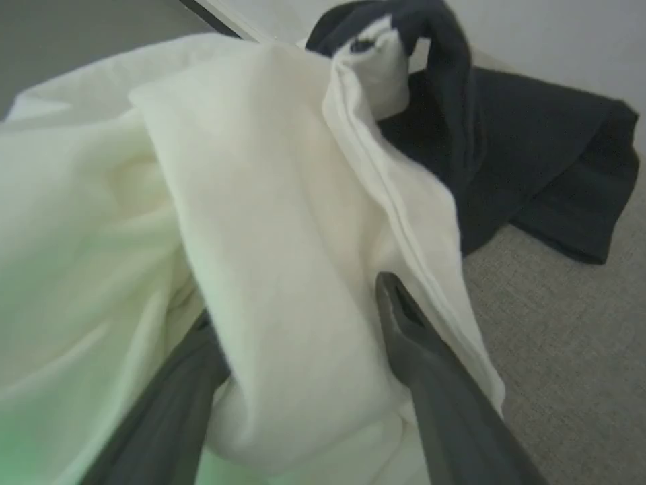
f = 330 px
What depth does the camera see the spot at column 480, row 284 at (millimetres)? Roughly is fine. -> 162 mm
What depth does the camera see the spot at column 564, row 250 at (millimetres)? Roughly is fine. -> 175 mm
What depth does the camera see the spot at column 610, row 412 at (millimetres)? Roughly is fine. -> 134 mm
